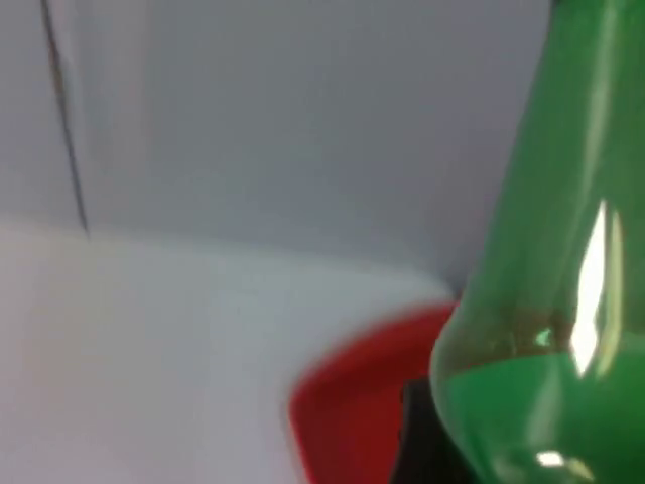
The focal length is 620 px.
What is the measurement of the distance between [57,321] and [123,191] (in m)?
0.096

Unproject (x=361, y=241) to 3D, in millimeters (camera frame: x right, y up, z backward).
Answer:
(27, 9, -474)

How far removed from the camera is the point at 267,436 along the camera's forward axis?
1.271ft

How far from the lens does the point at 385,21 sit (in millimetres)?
319

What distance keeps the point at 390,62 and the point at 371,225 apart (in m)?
0.144

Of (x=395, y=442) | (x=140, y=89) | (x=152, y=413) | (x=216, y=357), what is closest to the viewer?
(x=395, y=442)

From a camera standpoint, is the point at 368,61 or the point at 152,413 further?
the point at 152,413

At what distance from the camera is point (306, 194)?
42.7cm

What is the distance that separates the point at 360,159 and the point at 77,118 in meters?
0.174

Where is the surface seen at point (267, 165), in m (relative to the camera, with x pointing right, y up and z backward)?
(-0.038, 0.057, -0.404)

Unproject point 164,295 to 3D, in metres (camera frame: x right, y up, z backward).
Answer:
(-0.110, -0.029, -0.421)

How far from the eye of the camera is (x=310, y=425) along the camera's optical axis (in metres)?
0.388

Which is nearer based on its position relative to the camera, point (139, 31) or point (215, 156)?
point (139, 31)

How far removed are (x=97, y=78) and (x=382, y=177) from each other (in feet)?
0.606

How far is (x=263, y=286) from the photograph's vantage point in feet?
1.450

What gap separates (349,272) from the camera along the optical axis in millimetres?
466

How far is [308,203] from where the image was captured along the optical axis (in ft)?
1.427

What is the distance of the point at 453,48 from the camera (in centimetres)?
33.4

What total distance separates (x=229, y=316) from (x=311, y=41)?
0.192 m

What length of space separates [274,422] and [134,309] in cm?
11.9

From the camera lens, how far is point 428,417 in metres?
0.098

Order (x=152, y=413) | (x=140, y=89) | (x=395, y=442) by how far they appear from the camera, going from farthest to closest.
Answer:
(x=152, y=413)
(x=140, y=89)
(x=395, y=442)
